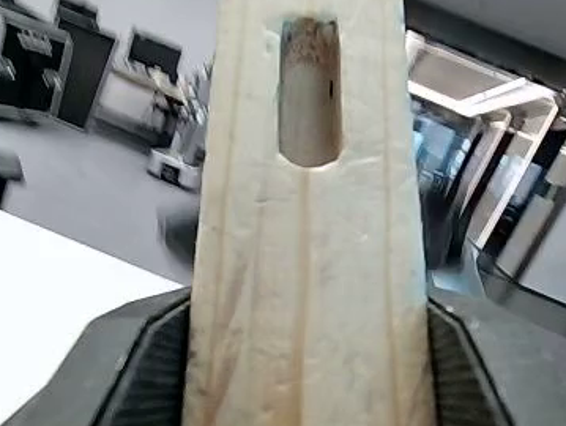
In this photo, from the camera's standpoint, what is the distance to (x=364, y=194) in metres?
0.086

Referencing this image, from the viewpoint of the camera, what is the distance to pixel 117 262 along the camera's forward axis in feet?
2.281

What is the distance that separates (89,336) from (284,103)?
0.057 m

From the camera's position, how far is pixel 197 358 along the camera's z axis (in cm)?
7.5

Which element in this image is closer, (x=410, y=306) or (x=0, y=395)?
(x=410, y=306)

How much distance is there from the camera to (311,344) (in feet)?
0.249

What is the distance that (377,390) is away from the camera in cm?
7.3

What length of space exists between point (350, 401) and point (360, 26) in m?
0.072

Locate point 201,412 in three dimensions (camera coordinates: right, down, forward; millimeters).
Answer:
(-13, 31, 72)

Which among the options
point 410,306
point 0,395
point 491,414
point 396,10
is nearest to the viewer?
point 491,414

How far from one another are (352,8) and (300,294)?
0.060 meters

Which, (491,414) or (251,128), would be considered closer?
(491,414)

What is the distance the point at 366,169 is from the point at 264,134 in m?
0.020

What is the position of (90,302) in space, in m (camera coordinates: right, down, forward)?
(-0.229, 0.107, 0.569)

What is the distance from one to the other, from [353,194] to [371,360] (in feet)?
0.096

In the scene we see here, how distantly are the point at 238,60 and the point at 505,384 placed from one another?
74 mm

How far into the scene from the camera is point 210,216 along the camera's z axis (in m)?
0.084

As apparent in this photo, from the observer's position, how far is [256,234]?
83mm

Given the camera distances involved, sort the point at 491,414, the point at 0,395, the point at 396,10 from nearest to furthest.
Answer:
1. the point at 491,414
2. the point at 396,10
3. the point at 0,395

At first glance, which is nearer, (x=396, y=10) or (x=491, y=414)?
(x=491, y=414)

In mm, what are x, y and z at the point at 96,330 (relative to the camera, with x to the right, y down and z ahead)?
(-27, 17, 70)

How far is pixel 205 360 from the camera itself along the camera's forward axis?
75mm

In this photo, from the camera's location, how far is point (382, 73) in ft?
0.311
